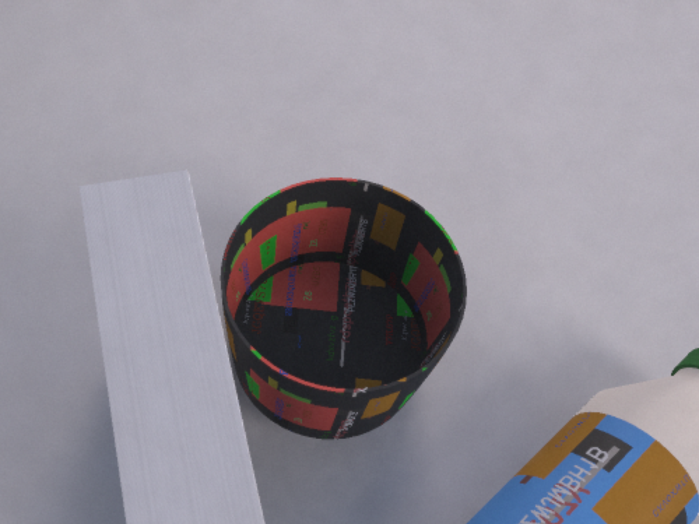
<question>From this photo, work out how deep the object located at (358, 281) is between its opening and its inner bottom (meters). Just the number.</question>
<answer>0.064</answer>
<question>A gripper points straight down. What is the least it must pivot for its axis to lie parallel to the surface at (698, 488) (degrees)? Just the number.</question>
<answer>47</answer>
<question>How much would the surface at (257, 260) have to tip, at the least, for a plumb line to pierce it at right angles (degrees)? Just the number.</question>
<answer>86</answer>
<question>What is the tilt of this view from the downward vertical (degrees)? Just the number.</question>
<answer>32</answer>
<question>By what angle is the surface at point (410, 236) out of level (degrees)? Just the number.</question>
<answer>87</answer>
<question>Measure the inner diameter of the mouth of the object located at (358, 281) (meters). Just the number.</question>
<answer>0.101</answer>
